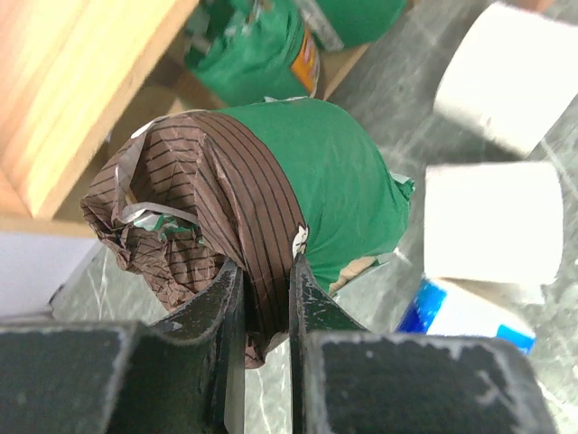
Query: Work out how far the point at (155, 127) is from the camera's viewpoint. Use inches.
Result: 5.0 inches
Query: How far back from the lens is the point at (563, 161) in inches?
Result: 14.2 inches
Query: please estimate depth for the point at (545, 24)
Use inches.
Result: 11.6 inches
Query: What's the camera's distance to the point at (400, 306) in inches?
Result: 16.0 inches
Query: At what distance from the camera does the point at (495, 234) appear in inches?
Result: 11.2 inches
